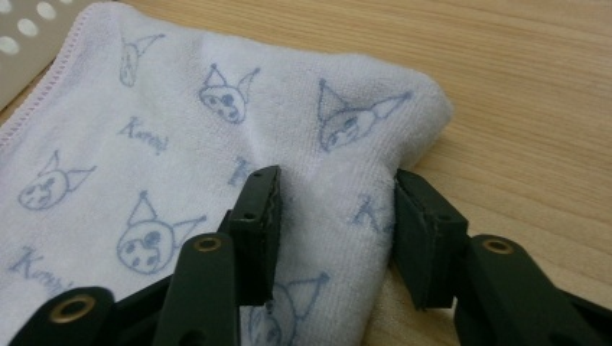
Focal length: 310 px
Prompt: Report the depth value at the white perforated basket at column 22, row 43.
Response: 18.4 cm.

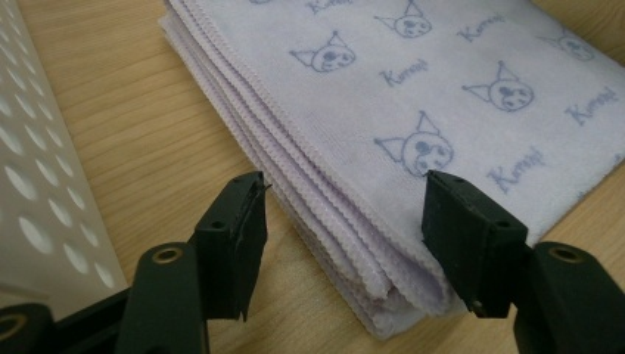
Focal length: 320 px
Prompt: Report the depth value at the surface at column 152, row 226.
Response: 12.7 cm.

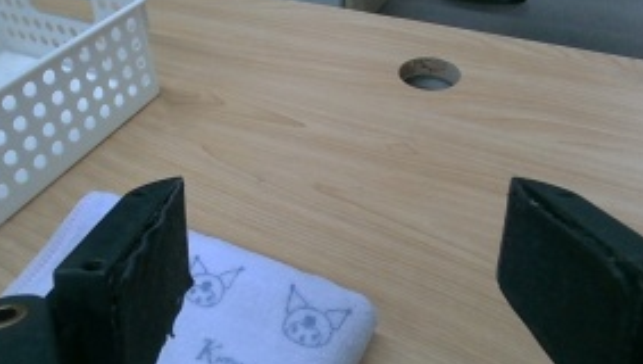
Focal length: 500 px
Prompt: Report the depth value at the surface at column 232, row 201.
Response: 30.8 cm.

